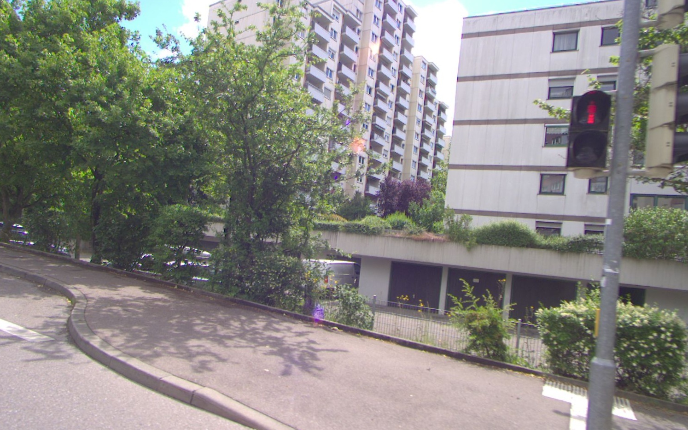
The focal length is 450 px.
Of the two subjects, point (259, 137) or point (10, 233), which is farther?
point (10, 233)

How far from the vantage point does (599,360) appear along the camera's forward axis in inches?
230

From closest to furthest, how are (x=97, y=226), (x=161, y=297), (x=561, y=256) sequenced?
(x=161, y=297), (x=97, y=226), (x=561, y=256)

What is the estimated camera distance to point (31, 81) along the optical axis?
956cm

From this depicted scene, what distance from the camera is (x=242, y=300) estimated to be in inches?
336

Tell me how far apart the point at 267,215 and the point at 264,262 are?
1.62 meters

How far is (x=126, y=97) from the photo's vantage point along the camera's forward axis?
9.36 metres

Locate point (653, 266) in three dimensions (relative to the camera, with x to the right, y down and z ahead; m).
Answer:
(11.55, 1.88, 17.56)

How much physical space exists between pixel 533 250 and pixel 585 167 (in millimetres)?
16918

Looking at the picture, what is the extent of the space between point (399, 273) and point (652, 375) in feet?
53.9

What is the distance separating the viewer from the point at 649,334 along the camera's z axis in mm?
5636

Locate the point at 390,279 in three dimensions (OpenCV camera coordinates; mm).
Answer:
(2223, 3054, 22210)

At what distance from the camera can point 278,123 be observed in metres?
7.86

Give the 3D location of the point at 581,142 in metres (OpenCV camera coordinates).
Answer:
(1.76, -0.51, 3.52)

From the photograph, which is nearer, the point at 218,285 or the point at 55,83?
the point at 218,285

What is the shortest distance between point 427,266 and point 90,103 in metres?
16.2

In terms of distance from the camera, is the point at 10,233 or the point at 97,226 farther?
the point at 10,233

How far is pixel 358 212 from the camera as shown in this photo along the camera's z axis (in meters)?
54.8

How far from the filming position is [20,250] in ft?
39.8

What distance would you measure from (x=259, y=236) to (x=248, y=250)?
2.23 feet

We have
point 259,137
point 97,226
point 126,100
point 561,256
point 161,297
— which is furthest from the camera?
point 561,256

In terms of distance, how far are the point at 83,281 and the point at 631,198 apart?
887cm

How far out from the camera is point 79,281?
851 cm
